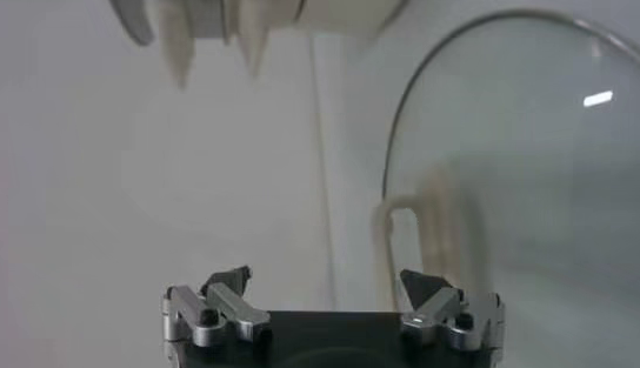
**Question:** If I'm looking through this camera, how far away is the cover at (544, 185)? A rough figure will do. Reply in plain English. (Use can't see it if it's out of view.)
**Answer:** Roughly 0.21 m from the viewpoint.

**Question:** the depth at the surface at (461, 147)? A rough figure will do. Reply in plain English.
**Answer:** It's 0.27 m away.

